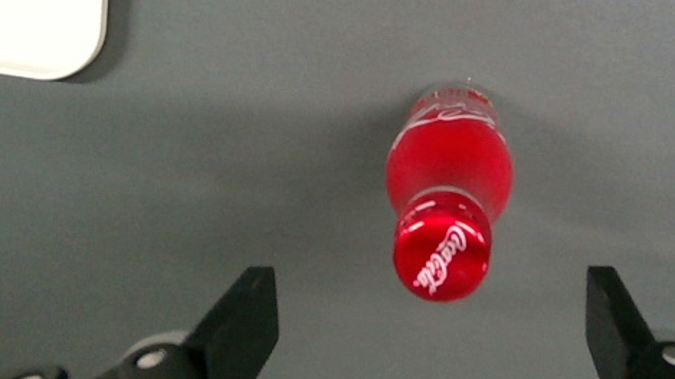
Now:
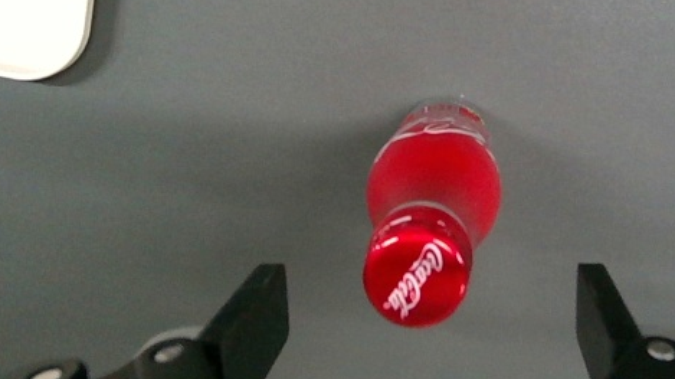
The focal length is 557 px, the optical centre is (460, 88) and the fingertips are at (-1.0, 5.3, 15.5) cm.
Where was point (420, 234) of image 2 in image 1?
[444, 218]
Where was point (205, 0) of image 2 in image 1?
out of view
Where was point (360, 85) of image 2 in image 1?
[370, 72]
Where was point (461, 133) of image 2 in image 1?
[473, 118]
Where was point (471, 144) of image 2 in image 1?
[483, 129]
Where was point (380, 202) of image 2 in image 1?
[402, 187]
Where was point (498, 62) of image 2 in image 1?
[503, 45]
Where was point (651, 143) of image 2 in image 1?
[652, 117]
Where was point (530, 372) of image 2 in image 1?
[542, 339]
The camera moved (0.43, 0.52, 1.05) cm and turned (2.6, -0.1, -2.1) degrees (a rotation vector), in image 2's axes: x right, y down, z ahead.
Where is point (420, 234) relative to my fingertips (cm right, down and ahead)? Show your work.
Match in image 1: (444, 218)
Lens distortion: small
With the camera's turn undone = (444, 218) rotated by (-2.6, 0.1, 2.1) degrees = (440, 244)
Shift in x = 440 − 420 = 20 px
Pixels from centre = 440 − 460 = -20 px
Depth = (focal length × move right − pixels from centre × move ahead) / shift = (557 × 0.43 − (-20) × 1.05) / 20 = (239.51 − (-21)) / 20 = 260.51 / 20 = 13.0 cm
Right of the camera = (x − centre x) × depth / focal length = (420 − 460) × 13.0 / 557 = -0.9 cm
Down from the camera = (y − centre y) × depth / focal length = (234 − 88) × 13.0 / 557 = 3.4 cm
From the fingertips = (right, down, depth) − fingertips = (-0.9, 3.4, 13.0) − (-1.0, 5.3, 15.5) = (0.1, -1.9, -2.5) cm
Would the fingertips close on that exact spot? no
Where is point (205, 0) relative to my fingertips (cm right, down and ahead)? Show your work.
Match in image 1: out of view, so can't triangulate
Depth by eye ≈ 31.2 cm
Right of the camera = (x − centre x) × depth / focal length = (205 − 460) × 31.2 / 557 = -14.3 cm
Down from the camera = (y − centre y) × depth / focal length = (0 − 88) × 31.2 / 557 = -4.9 cm
From the fingertips = (right, down, depth) − fingertips = (-14.3, -4.9, 31.2) − (-1.0, 5.3, 15.5) = (-13.3, -10.2, 15.7) cm
Would the fingertips close on that exact spot? no
